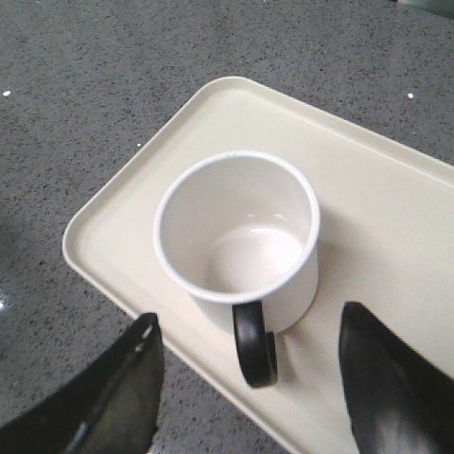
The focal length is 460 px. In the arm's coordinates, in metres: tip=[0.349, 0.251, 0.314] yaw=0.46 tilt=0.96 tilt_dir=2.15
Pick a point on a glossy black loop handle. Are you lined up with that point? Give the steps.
Glossy black loop handle: at (256, 354)
Spot straight below the gripper: (314, 449)
Error right in the picture ≈ -0.022 m
Error up in the picture ≈ 0.035 m
Picture right, in the arm's axes = (cos(yaw), sin(yaw)) = (cos(0.46), sin(0.46)) = (0.896, 0.444)
Picture up, in the arm's axes = (-sin(yaw), cos(yaw)) = (-0.444, 0.896)
Move = error right × picture right + error up × picture up = -0.022 × (0.896, 0.444) + 0.035 × (-0.444, 0.896) = (-0.035, 0.022) m
Target = tip + move = (0.349, 0.251) + (-0.035, 0.022) = (0.314, 0.273) m
Length of the move = √((-0.035)² + 0.022²) = 0.041 m
Lined up (within 0.02 m)? 0.041 ≥ 0.02, so no
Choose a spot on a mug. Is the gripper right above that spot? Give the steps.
Mug: at (235, 231)
Spot straight below the gripper: (314, 449)
Error right in the picture ≈ -0.045 m
Error up in the picture ≈ 0.147 m
Picture right, in the arm's axes = (cos(yaw), sin(yaw)) = (cos(0.46), sin(0.46)) = (0.896, 0.444)
Picture up, in the arm's axes = (-sin(yaw), cos(yaw)) = (-0.444, 0.896)
Move = error right × picture right + error up × picture up = -0.045 × (0.896, 0.444) + 0.147 × (-0.444, 0.896) = (-0.106, 0.112) m
Target = tip + move = (0.349, 0.251) + (-0.106, 0.112) = (0.243, 0.363) m
Length of the move = √((-0.106)² + 0.112²) = 0.154 m
Lined up (within 0.02 m)? 0.154 ≥ 0.02, so no
